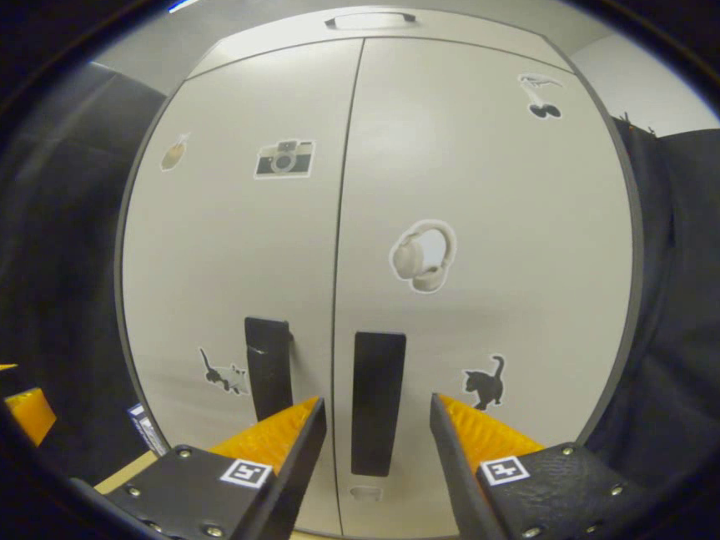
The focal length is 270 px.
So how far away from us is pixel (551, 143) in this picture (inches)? 6.1 in.
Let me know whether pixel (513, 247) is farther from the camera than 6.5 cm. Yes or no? Yes.
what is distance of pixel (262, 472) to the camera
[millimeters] 61 mm.
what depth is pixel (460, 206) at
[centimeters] 16.8 cm.
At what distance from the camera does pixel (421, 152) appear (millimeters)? 171 mm.
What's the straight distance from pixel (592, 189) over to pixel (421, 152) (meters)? 0.150 m.
